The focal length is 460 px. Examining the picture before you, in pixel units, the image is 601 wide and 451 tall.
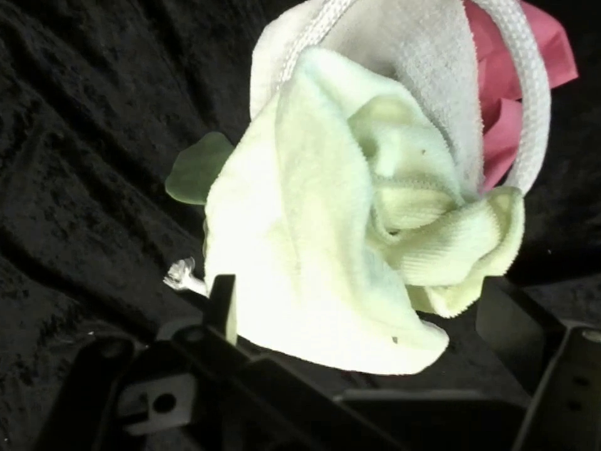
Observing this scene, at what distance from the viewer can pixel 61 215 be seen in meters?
0.412

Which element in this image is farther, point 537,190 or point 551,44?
point 537,190

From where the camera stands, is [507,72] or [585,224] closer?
[507,72]

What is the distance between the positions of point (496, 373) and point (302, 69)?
316 millimetres

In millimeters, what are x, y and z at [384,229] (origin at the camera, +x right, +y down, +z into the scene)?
(42, 2, 235)

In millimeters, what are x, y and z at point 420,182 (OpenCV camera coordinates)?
(60, -21, 234)

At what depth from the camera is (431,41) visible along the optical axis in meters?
0.261

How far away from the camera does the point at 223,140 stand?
1.171 feet

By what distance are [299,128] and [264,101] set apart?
136 millimetres

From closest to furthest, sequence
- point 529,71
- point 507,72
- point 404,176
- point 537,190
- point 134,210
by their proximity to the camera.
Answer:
1. point 404,176
2. point 529,71
3. point 507,72
4. point 537,190
5. point 134,210

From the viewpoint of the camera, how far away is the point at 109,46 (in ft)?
1.151

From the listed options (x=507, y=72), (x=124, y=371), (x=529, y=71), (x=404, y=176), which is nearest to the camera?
(x=124, y=371)

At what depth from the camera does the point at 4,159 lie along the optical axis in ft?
1.314

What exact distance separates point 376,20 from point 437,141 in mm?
96

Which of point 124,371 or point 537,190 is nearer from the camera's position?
point 124,371

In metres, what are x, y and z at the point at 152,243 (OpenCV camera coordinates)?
(-0.134, 0.017, 0.408)

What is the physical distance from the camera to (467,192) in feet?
0.836

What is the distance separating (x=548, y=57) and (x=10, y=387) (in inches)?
23.58

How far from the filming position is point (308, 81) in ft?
0.689

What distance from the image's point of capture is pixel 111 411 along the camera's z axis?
0.284 ft

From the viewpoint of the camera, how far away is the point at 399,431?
0.283 feet

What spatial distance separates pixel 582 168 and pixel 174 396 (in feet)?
1.060
